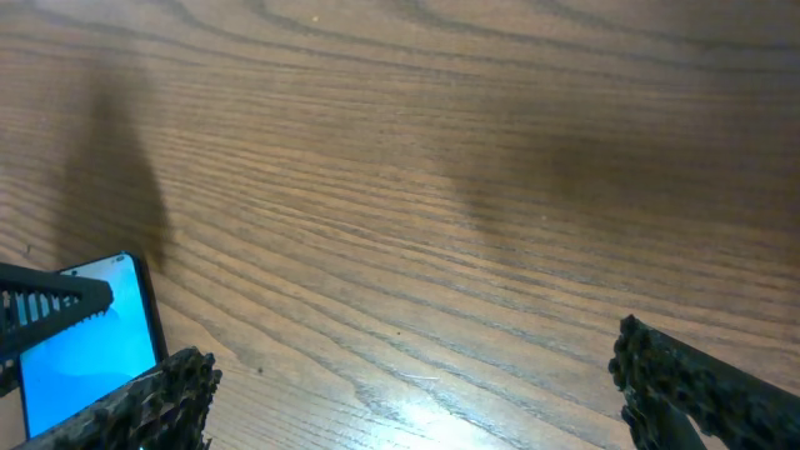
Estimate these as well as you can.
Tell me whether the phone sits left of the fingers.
Yes.

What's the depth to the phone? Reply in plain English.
The phone is at a depth of 25.1 cm.

